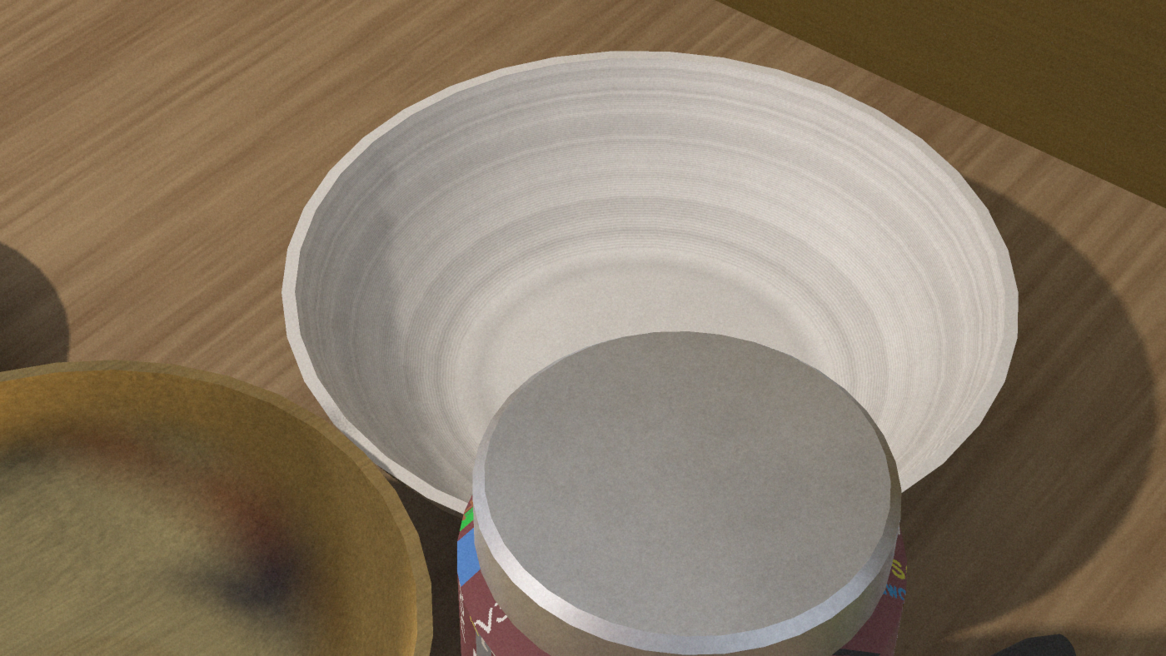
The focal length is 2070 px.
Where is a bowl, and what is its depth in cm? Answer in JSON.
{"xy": [637, 240], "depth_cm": 53.3}
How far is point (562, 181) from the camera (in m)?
0.534
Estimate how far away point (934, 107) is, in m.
0.583
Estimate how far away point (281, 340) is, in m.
0.513
